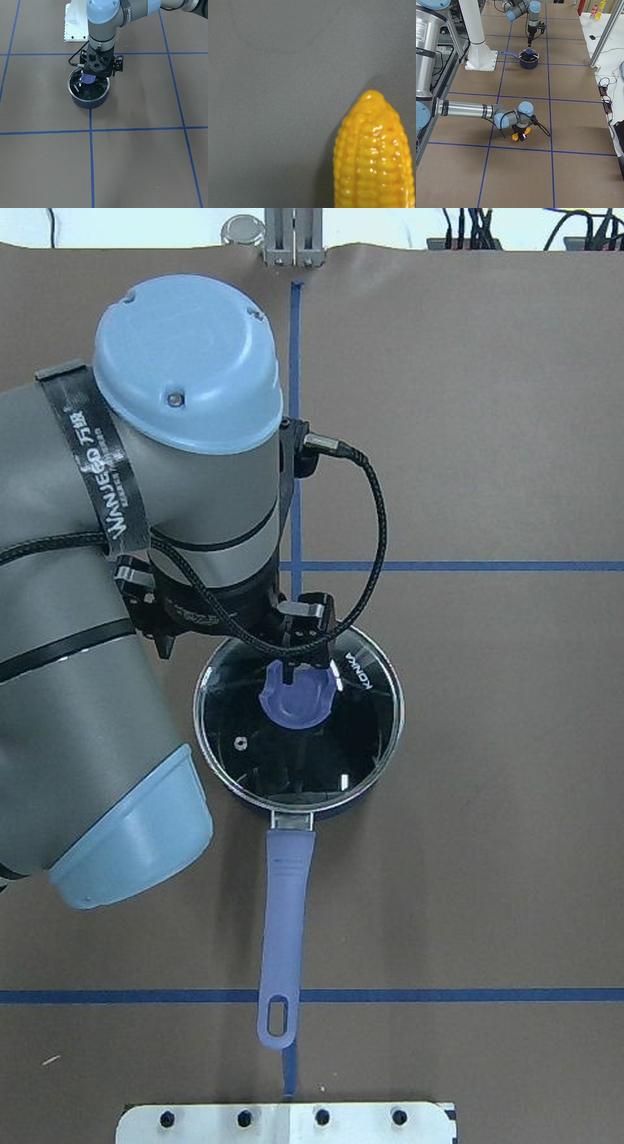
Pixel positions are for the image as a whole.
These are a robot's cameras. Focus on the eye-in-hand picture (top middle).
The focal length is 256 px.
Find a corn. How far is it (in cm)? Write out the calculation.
Location: (375, 188)
Opposite edges: (333, 179), (413, 177)
Apparent size = √((413 - 333)² + (179 - 177)²) = 80 px
True size ≈ 3.9 cm
Depth = focal length · true size / apparent size = 256 · 3.9 / 80 = 12.5 cm
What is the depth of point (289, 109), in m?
0.146
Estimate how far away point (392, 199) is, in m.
0.119
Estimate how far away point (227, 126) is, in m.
0.150
